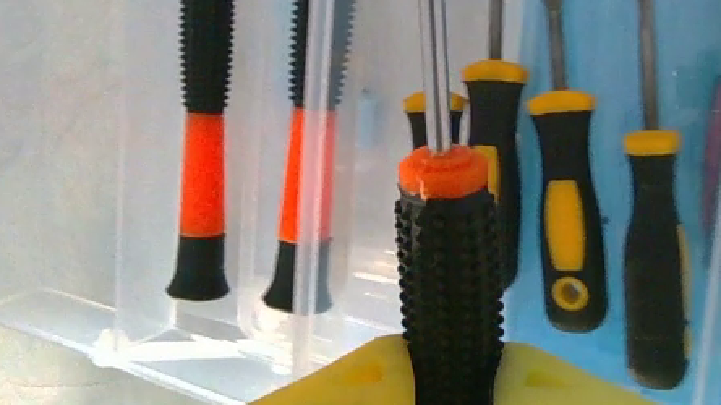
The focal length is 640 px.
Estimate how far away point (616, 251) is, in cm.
16.3
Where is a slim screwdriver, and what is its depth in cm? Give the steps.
Location: (198, 281)
Opposite edges: (182, 23), (232, 24)
Size in the image = sqrt((232 - 182)^2 + (24 - 23)^2) = 50 px
Actual size: about 1.2 cm
Depth = focal length * actual size / size in the image = 640 * 1.2 / 50 = 15.4 cm
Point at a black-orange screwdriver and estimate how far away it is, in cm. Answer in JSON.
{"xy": [310, 127], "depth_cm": 14.4}
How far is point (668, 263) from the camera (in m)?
0.148
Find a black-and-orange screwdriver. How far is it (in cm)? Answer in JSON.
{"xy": [449, 258], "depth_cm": 7.9}
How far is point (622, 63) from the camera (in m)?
0.234
